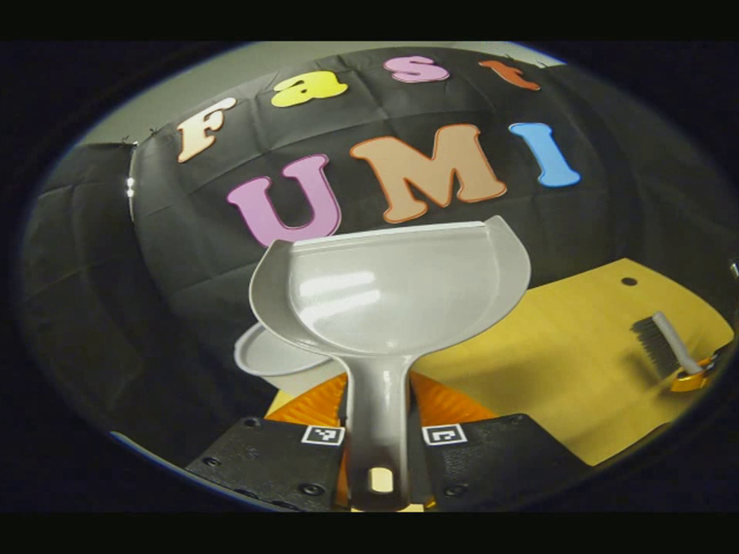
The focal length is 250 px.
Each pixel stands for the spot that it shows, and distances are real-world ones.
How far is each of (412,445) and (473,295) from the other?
122 millimetres

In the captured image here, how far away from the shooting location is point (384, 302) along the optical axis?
16.8 cm

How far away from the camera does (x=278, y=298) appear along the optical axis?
0.573 ft

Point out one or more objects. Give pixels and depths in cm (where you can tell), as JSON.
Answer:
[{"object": "white bin", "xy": [268, 356]}, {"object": "grey dustpan", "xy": [389, 292], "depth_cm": 17.2}, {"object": "broom", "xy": [663, 346]}]

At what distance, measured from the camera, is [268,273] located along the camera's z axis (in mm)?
179

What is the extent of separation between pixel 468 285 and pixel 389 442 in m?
0.126

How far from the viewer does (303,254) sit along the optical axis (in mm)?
204

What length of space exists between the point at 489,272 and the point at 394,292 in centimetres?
7.3

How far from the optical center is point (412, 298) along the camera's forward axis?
0.166 m

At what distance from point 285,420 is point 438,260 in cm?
15.4

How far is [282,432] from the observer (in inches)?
2.49

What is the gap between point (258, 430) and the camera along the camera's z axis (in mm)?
62

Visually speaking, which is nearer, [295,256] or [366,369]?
[366,369]

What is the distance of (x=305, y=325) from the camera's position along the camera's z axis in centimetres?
16.9

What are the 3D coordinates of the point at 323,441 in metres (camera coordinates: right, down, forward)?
(-0.016, 0.060, 0.061)

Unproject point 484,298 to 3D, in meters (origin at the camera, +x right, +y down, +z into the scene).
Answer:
(0.079, 0.017, 0.154)
